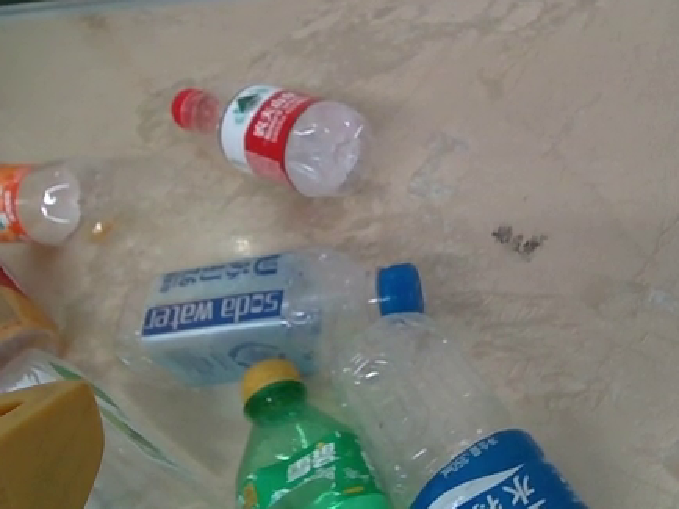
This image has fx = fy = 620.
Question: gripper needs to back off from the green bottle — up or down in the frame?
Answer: Up.

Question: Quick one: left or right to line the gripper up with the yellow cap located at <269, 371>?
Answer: Left.

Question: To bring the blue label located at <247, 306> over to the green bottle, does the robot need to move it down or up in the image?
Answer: Down.

